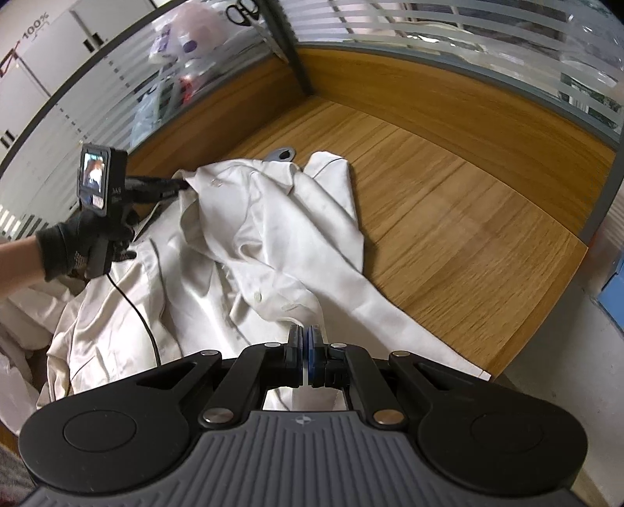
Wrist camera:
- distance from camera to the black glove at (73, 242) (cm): 27
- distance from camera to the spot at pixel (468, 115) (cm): 26
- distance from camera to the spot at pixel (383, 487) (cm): 3
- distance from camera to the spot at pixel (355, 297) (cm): 28
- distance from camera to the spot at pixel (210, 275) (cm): 38
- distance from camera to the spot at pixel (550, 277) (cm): 20
